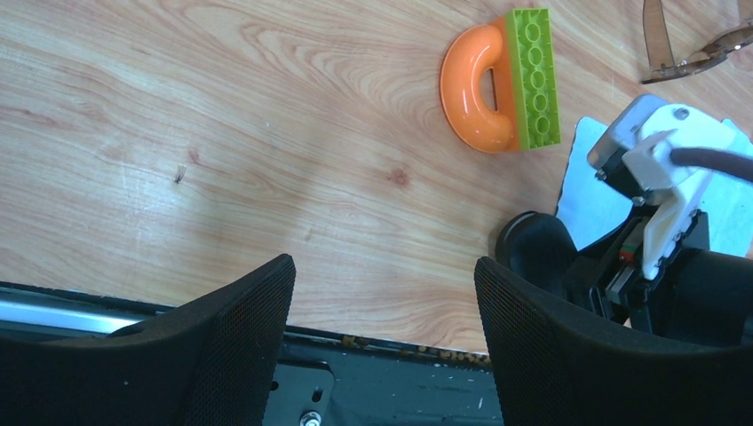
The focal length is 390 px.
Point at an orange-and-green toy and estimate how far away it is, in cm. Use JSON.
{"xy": [505, 46], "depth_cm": 26.8}
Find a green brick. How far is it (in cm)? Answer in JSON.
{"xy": [527, 21], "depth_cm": 26.2}
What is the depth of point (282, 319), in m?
0.138
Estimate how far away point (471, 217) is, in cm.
29.7
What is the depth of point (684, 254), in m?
0.203
